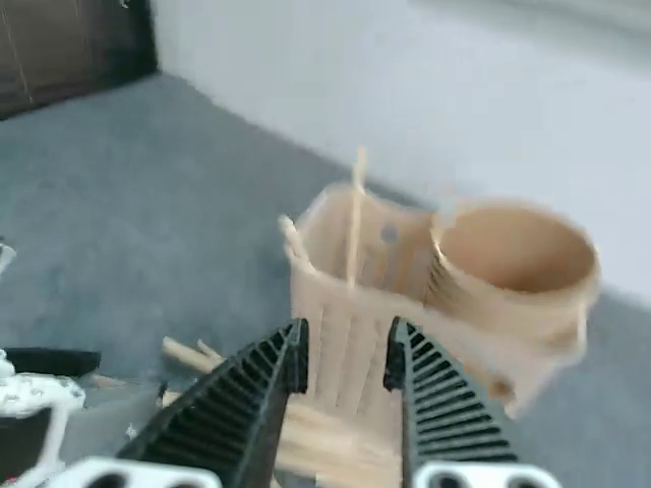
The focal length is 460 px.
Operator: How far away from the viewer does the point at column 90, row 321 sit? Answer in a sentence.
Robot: In this image, the depth of the point at column 90, row 321 is roughly 372 millimetres.
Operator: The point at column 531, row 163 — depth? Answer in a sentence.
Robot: Relative to the camera, the point at column 531, row 163 sits at a depth of 437 millimetres.
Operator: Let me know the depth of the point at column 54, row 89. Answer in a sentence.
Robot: The image puts the point at column 54, row 89 at a depth of 610 millimetres.
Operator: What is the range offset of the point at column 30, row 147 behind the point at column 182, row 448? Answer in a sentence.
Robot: From the camera, the point at column 30, row 147 is more distant than the point at column 182, row 448 by 464 millimetres.
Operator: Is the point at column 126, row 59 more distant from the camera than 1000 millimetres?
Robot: no
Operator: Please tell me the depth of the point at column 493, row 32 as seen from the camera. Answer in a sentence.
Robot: In this image, the depth of the point at column 493, row 32 is roughly 396 millimetres.
